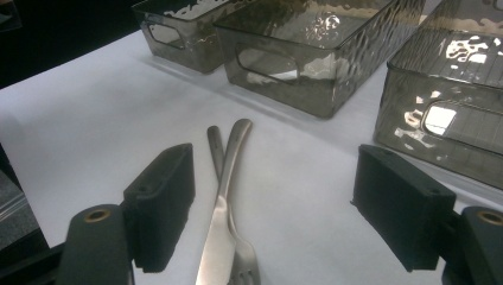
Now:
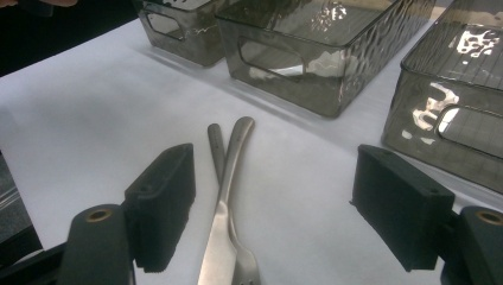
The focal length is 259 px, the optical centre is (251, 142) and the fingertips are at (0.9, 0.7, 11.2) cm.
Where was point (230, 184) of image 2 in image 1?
[229, 181]
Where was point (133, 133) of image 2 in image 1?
[134, 137]
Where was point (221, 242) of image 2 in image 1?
[220, 234]
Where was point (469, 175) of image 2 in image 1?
[456, 167]
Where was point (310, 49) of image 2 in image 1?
[303, 53]
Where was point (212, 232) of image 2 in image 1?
[212, 224]
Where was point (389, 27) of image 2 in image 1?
[378, 33]
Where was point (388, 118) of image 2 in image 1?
[378, 116]
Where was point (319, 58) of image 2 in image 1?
[312, 62]
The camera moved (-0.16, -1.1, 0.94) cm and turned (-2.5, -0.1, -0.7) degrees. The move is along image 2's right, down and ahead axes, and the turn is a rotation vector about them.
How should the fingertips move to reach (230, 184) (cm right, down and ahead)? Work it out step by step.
Match in image 1: (229, 181)
Lens distortion: small
Without the rotation = (229, 181) rotated by (2.5, 0.1, 0.7) degrees = (229, 169)
Shift in y = 169 - 184 = -15 px
Pixels from centre = 169 - 142 = 27 px
Depth = (focal length · move down - pixels from centre · move ahead) / shift = (259 · (-1.1) - 27 · 0.94) / (-15) = (-284.9 - 25.38) / (-15) = -310.28 / (-15) = 20.7 cm
Right of the camera = (x - centre x) · depth / focal length = (230 - 251) · 20.7 / 259 = -1.7 cm
Down from the camera = (y - centre y) · depth / focal length = (184 - 142) · 20.7 / 259 = 3.4 cm
Offset = (right, down, depth) - fingertips = (-1.7, 3.4, 20.7) - (0.9, 0.7, 11.2) = (-2.6, 2.7, 9.5) cm
Between the fingers? no
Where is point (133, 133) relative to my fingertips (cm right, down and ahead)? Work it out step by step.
Match in image 1: (134, 137)
Lens distortion: small
Without the rotation = (134, 137) rotated by (2.5, 0.1, 0.7) degrees = (134, 124)
Shift in y = 124 - 133 = -9 px, too small to triangulate
Depth ≈ 27.9 cm
Right of the camera = (x - centre x) · depth / focal length = (133 - 251) · 27.9 / 259 = -12.7 cm
Down from the camera = (y - centre y) · depth / focal length = (133 - 142) · 27.9 / 259 = -1.0 cm
Offset = (right, down, depth) - fingertips = (-12.7, -1.0, 27.9) - (0.9, 0.7, 11.2) = (-13.6, -1.7, 16.7) cm
Between the fingers? no
